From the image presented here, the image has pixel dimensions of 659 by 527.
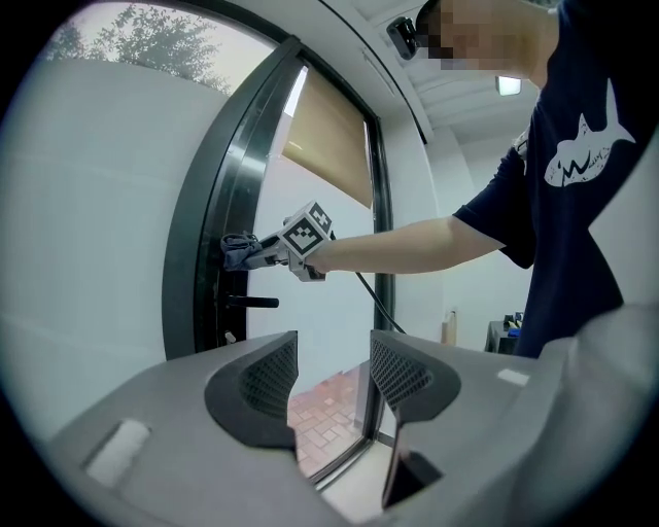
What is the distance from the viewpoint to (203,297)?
263 millimetres

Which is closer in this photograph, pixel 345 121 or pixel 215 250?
pixel 215 250

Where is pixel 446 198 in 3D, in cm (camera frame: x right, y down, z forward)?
(98.2, -53.6, 108.8)

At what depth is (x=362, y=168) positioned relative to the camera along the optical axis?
79.4 centimetres

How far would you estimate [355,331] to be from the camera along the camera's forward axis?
0.670m

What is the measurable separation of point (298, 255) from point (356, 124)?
105.5 cm

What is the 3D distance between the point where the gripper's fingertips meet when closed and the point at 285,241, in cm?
19.2

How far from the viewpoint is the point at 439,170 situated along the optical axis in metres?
1.138

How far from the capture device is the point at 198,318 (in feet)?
0.815

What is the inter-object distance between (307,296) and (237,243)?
0.951 feet

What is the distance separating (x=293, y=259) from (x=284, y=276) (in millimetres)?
181

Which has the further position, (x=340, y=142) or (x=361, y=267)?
(x=340, y=142)

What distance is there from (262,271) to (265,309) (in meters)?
0.108

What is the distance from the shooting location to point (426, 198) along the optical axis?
808mm

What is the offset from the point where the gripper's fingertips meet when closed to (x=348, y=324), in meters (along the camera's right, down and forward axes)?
(0.070, 0.221, 0.529)

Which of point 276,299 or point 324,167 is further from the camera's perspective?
point 324,167

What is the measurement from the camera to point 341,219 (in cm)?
65.0

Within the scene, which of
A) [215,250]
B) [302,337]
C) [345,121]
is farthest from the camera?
[345,121]

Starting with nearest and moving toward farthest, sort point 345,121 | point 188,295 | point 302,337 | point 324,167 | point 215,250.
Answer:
point 188,295
point 215,250
point 302,337
point 324,167
point 345,121

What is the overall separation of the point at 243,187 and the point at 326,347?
0.595 m

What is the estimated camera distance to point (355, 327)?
672 millimetres

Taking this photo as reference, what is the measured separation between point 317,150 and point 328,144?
0.102 metres

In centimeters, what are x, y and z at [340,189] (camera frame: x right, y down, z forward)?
(4.3, -31.6, 65.0)

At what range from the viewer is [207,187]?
0.265 metres

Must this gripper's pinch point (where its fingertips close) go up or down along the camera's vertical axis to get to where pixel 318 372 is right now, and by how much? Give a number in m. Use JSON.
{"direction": "down", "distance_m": 0.364}

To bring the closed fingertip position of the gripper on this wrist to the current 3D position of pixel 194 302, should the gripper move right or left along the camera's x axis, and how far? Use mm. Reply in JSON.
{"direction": "left", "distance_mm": 277}

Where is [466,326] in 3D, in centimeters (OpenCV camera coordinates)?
(95.4, 46.0, 83.3)
